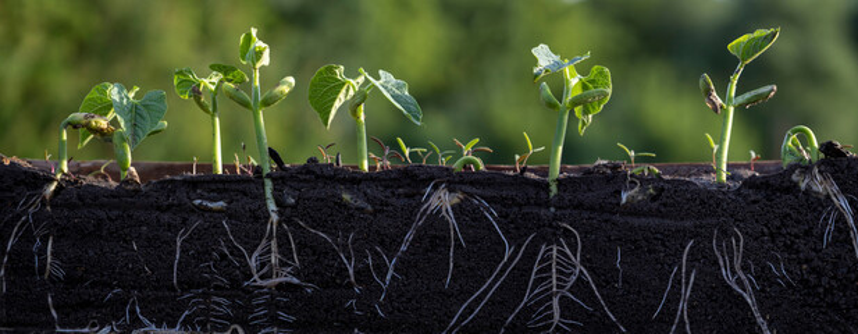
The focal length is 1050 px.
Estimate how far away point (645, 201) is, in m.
0.630
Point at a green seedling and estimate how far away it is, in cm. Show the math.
Pixel: (256, 109)
Edges: (251, 28), (278, 276)
Size in pixels = sqrt((278 - 251)^2 + (276 - 28)^2) = 249 px
True size ≈ 15.4 cm
Depth = focal length * true size / size in pixels = 1050 * 15.4 / 249 = 64.9 cm
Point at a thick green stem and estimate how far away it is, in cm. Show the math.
Pixel: (726, 130)
Edges: (719, 183), (739, 64)
Size in pixels = sqrt((739 - 719)^2 + (183 - 64)^2) = 121 px
True size ≈ 7.7 cm
Depth = focal length * true size / size in pixels = 1050 * 7.7 / 121 = 66.8 cm
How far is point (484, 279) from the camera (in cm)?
63.7
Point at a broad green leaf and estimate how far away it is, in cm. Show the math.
Pixel: (95, 107)
Edges: (79, 148), (106, 82)
Size in pixels = sqrt((106 - 79)^2 + (148 - 82)^2) = 71 px
True size ≈ 4.8 cm
Depth = focal length * true size / size in pixels = 1050 * 4.8 / 71 = 71.0 cm
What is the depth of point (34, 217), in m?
0.665
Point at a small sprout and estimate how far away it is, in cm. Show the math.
Pixel: (732, 102)
Edges: (715, 180), (758, 29)
Size in pixels = sqrt((758 - 715)^2 + (180 - 29)^2) = 157 px
True size ≈ 9.7 cm
Depth = focal length * true size / size in pixels = 1050 * 9.7 / 157 = 64.9 cm
